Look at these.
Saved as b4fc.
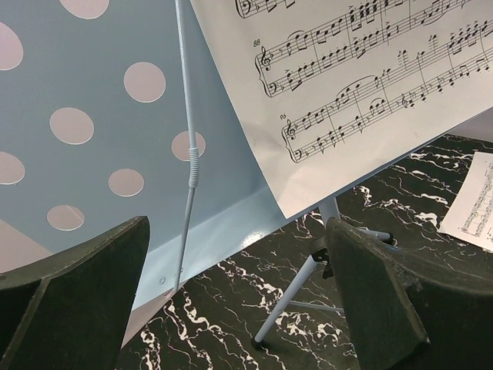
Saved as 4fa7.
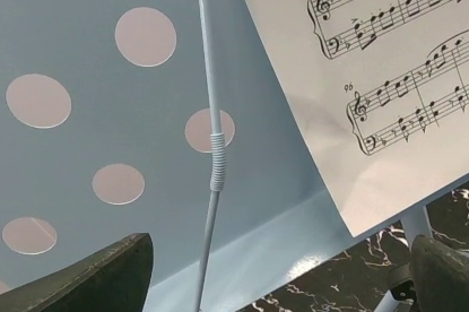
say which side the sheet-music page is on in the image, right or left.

right

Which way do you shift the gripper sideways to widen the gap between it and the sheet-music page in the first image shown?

left

